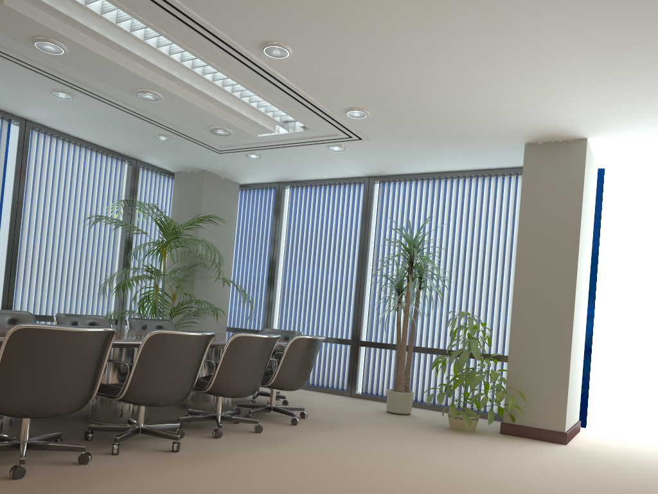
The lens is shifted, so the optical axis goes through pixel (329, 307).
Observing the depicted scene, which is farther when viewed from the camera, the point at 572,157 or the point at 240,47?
the point at 572,157

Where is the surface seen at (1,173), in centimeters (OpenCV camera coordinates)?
(-375, -153, 649)

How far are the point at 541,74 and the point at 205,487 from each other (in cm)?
384

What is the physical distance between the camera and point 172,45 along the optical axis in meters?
4.59

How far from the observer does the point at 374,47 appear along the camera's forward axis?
417cm

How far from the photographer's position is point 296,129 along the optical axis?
6.19m

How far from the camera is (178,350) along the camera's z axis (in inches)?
153

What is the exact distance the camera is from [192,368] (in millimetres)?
4067

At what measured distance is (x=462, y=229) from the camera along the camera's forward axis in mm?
7232

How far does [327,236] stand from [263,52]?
158 inches

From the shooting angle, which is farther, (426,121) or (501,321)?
(501,321)

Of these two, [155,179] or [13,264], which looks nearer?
[13,264]

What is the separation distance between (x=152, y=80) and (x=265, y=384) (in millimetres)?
2803

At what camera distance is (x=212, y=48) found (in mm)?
4380

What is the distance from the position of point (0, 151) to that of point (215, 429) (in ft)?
14.4

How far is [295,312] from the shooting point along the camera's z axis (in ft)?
27.8

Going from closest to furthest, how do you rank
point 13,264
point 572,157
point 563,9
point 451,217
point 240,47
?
point 563,9 → point 240,47 → point 572,157 → point 13,264 → point 451,217

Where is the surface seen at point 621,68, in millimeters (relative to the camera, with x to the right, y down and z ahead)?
(2151, -1753, 4164)

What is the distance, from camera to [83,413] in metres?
5.04

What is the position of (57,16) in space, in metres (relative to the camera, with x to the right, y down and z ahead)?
(-1.87, -2.01, 3.91)

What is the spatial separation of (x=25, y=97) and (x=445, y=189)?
16.3 feet

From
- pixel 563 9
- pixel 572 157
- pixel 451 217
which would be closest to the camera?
pixel 563 9

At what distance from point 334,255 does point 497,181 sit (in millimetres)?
2446
